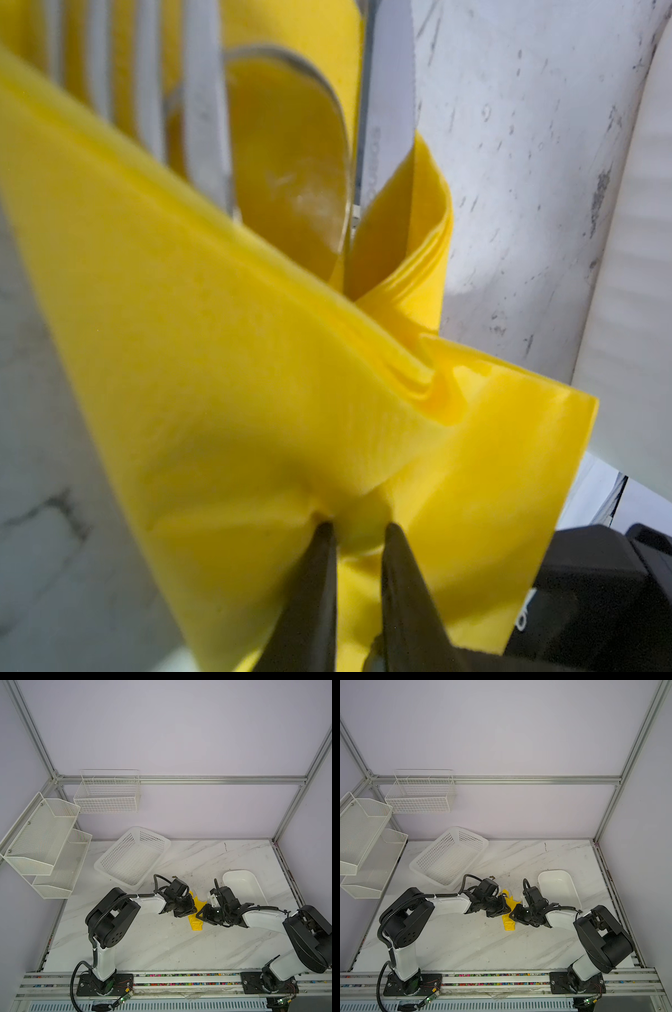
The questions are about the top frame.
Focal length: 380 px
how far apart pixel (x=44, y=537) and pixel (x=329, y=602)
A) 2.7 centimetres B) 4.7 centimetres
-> B)
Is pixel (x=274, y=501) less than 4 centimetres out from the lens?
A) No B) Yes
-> A)
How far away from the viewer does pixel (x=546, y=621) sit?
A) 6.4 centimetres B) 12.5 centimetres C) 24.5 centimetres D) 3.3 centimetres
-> B)
